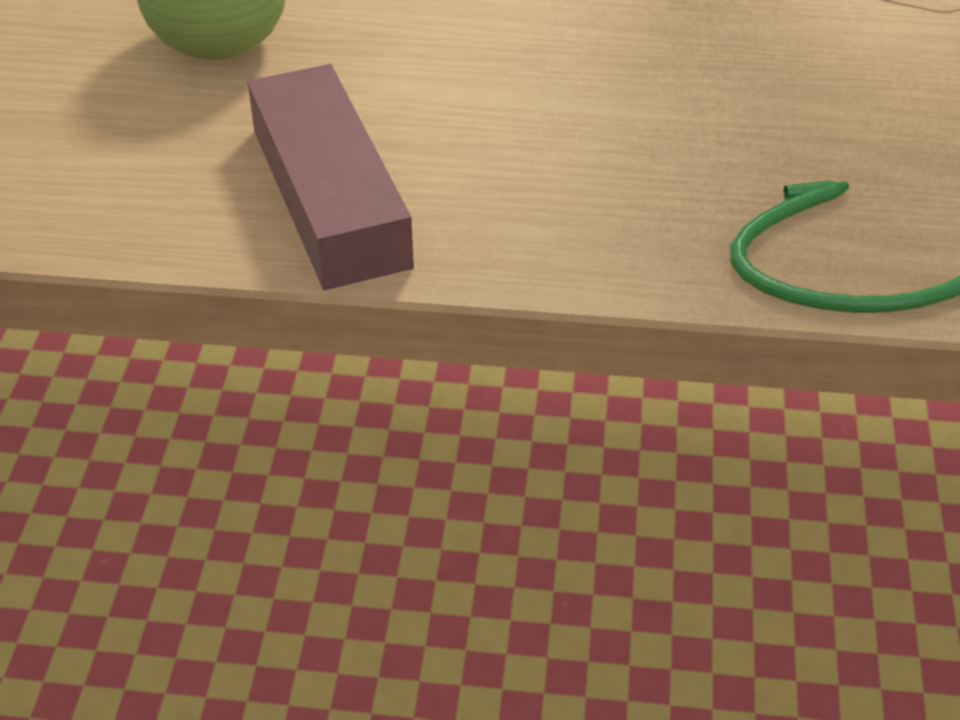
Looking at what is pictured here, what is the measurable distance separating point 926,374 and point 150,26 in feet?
1.12

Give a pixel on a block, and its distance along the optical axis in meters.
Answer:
[331,177], 0.539 meters

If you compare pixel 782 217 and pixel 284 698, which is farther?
pixel 284 698

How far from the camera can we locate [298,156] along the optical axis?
1.797 ft

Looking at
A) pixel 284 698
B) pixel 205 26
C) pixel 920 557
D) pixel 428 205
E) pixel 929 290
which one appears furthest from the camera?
pixel 920 557

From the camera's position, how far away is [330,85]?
58.0 centimetres

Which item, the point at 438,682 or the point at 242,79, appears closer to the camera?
the point at 242,79

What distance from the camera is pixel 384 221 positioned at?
20.51 inches

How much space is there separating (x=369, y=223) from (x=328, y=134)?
0.06m

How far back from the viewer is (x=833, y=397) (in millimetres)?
1382

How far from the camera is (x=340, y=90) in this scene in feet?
1.89

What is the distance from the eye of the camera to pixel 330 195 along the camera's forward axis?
0.53 m

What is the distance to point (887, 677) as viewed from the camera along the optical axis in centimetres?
116.7

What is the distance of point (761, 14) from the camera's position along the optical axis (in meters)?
0.66

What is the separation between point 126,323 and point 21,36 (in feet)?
0.58

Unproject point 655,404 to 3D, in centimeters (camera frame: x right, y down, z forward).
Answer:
(16.3, 4.1, 137.6)

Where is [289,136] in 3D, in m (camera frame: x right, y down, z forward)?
(-0.072, -0.084, 0.556)

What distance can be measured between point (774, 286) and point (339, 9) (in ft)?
0.83
